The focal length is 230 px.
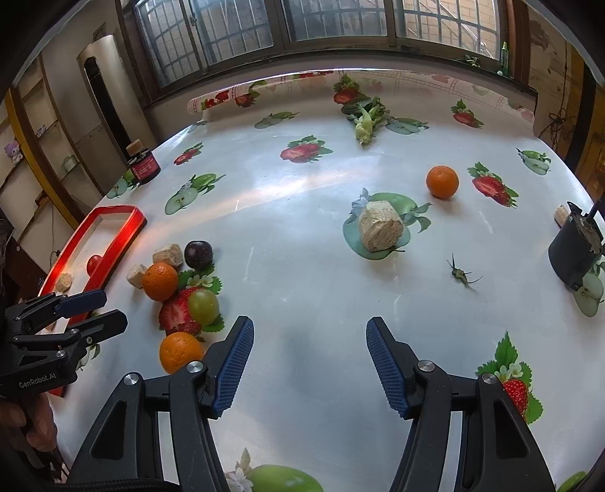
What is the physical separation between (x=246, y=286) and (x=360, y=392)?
0.120m

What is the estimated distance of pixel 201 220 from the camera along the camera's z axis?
251 mm

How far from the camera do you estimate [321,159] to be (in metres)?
0.286

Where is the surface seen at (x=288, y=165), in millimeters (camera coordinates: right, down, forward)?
(-27, -126, 289)

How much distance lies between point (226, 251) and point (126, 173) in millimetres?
425

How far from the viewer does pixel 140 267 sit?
0.200m

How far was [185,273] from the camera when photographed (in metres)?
0.206

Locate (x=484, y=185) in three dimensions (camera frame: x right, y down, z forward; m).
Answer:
(0.220, -0.094, 0.219)

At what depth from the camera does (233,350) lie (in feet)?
0.292

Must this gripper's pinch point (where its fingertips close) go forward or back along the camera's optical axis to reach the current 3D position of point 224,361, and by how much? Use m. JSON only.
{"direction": "back", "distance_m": 0.049}

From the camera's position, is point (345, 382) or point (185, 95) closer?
point (345, 382)

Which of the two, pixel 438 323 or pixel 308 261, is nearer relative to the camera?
pixel 438 323

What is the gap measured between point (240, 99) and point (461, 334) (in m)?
0.659

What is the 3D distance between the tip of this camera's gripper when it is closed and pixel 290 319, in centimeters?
3.7

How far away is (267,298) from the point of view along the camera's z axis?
0.177 metres

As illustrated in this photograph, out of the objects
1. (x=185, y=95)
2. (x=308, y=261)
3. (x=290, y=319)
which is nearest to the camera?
(x=290, y=319)

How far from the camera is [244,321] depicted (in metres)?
0.110

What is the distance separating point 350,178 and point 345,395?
0.715ft

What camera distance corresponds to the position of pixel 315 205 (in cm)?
23.1

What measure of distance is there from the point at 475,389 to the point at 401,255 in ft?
0.432

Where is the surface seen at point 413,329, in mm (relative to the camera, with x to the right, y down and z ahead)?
(72, 47, 144)

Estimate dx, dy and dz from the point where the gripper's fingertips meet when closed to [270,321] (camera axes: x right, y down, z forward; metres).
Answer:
(-0.029, 0.008, 0.036)

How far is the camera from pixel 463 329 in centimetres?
13.5

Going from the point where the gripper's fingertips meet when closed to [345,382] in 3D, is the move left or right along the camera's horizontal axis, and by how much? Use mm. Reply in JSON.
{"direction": "right", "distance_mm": 22}

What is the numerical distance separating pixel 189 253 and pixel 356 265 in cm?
14.7

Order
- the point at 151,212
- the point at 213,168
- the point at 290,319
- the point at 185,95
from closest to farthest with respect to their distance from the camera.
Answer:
1. the point at 290,319
2. the point at 151,212
3. the point at 213,168
4. the point at 185,95

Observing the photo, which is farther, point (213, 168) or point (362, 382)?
point (213, 168)
